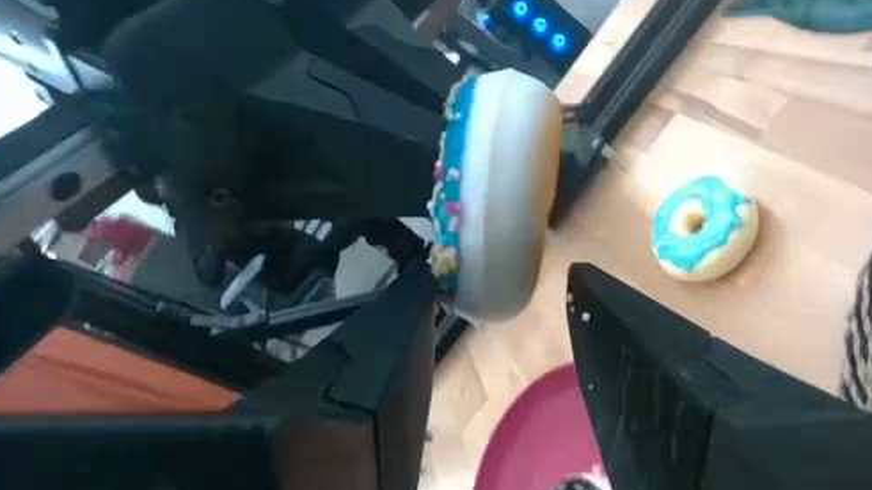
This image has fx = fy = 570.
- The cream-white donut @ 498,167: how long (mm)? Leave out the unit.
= 46
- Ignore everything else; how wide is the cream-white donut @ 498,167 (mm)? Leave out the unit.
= 21
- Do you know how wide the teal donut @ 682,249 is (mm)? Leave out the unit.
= 74
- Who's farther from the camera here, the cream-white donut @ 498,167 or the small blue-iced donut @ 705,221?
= small blue-iced donut
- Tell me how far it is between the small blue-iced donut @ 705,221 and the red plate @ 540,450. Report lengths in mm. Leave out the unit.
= 227
